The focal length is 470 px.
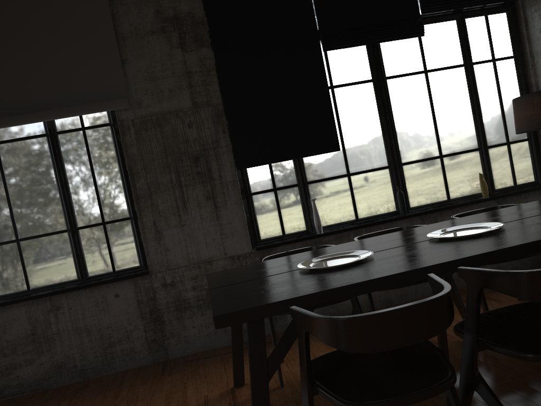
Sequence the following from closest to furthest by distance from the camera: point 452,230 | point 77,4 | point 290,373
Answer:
point 452,230, point 290,373, point 77,4

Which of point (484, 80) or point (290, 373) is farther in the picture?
point (484, 80)

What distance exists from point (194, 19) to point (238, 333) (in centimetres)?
338

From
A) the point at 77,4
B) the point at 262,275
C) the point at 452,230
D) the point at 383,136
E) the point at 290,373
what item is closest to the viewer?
the point at 262,275

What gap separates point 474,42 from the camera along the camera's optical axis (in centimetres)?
572

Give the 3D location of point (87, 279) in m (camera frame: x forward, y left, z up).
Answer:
(5.05, 1.97, -0.66)

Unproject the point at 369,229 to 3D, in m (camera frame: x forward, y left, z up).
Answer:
(5.44, -1.14, -0.13)

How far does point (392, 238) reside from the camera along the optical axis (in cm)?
386

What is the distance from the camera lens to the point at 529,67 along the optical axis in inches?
227

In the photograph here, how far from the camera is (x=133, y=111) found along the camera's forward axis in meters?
5.01

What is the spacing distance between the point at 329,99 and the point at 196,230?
2116 mm

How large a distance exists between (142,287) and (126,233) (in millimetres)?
620

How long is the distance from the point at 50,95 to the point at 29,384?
3007mm

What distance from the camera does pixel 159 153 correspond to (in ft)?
16.6

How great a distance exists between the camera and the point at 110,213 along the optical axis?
5.08 meters

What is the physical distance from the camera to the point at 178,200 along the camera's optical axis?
5.09 meters

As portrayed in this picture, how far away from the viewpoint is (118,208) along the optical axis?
509 cm

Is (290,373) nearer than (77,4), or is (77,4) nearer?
(290,373)

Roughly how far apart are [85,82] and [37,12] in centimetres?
84

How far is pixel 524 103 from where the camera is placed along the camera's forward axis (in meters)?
4.98

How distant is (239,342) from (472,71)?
4.29 meters

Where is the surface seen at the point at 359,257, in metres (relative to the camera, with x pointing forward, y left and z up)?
(3.21, -0.61, -0.27)

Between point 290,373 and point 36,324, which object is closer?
point 290,373
